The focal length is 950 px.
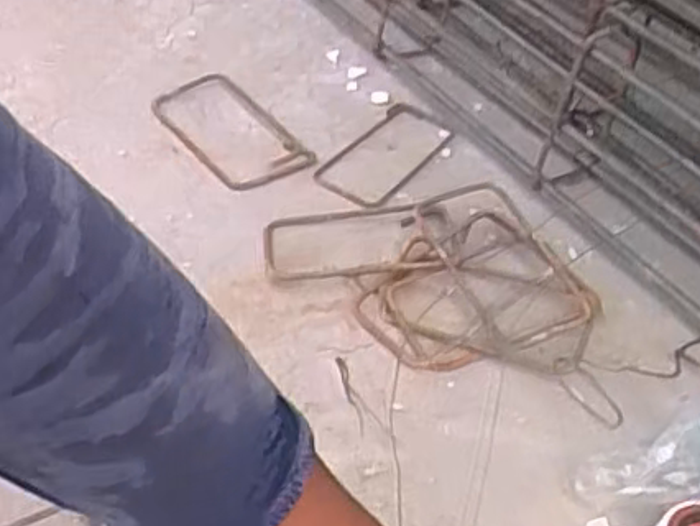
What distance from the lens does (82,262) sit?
284 mm

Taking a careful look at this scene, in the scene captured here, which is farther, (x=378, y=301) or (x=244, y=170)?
(x=244, y=170)

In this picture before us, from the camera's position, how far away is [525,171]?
827 mm

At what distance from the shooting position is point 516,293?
0.736 metres

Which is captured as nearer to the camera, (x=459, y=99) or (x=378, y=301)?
(x=378, y=301)

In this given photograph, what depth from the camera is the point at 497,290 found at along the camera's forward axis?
29.03 inches

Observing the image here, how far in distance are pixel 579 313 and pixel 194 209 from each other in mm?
324

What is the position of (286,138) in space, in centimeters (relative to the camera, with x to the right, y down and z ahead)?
(-5.8, -11.4, 87.1)

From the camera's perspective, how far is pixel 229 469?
1.043ft

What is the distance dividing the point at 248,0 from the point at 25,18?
0.784 ft

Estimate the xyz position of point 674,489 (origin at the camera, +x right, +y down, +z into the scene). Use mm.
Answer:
(200, 139, 589)

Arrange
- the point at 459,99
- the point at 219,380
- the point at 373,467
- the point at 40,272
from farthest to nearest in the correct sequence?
1. the point at 459,99
2. the point at 373,467
3. the point at 219,380
4. the point at 40,272

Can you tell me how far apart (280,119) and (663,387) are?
0.425 metres

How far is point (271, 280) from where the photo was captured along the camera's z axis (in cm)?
73.5

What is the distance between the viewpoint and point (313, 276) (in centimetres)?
73.7

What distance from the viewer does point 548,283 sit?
74.3cm

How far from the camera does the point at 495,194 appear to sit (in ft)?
2.535

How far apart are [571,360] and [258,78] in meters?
0.437

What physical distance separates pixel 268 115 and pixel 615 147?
32.0 centimetres

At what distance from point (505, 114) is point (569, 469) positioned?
0.396 meters

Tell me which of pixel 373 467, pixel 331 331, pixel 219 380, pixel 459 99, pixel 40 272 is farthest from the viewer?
pixel 459 99

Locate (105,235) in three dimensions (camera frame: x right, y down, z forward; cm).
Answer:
(-7.6, -0.8, 29.2)
